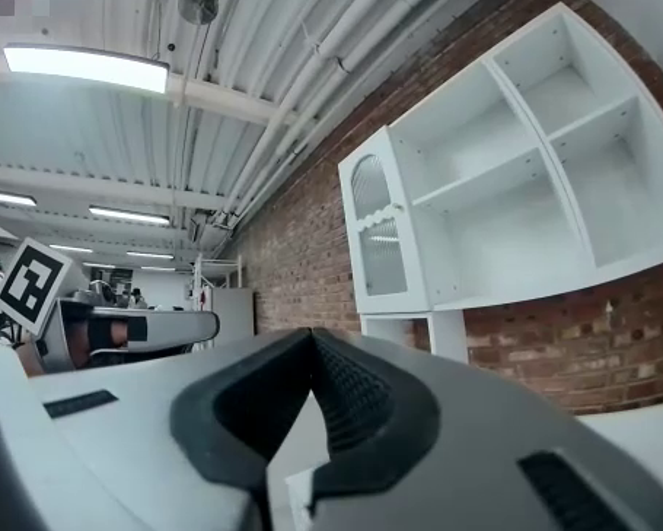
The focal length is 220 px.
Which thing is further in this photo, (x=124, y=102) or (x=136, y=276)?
(x=136, y=276)

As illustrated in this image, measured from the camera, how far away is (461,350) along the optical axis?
0.685 metres

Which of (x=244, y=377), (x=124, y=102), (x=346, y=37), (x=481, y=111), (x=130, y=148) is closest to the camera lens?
(x=244, y=377)

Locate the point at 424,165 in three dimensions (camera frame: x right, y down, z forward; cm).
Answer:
(38.2, -38.7, 78.8)

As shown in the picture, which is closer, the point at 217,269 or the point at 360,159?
the point at 360,159

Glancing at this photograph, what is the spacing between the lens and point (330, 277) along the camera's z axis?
148.6cm

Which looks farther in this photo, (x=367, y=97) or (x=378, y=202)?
(x=367, y=97)

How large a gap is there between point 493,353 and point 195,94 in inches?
86.61

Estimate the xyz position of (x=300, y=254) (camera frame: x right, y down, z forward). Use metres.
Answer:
(-0.253, -0.088, 1.810)

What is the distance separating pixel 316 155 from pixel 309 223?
57.8 cm

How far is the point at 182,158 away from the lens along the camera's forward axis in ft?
6.369

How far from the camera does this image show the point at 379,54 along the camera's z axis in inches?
33.69

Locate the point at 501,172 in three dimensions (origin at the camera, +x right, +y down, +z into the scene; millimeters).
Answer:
(456, -222, 468)

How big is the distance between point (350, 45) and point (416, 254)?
117.7 centimetres

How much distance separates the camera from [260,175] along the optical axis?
75.97 inches

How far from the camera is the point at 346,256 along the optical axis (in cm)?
136.3

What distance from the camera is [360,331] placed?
4.117ft

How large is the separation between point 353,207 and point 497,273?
57.1 cm

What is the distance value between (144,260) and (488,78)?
17.108ft

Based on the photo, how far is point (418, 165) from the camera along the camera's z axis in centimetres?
75.3

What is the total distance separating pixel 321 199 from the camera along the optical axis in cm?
158.9

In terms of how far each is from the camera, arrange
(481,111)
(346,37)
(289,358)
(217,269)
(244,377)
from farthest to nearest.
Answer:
(217,269), (346,37), (481,111), (289,358), (244,377)

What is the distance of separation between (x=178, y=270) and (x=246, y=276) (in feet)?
7.336
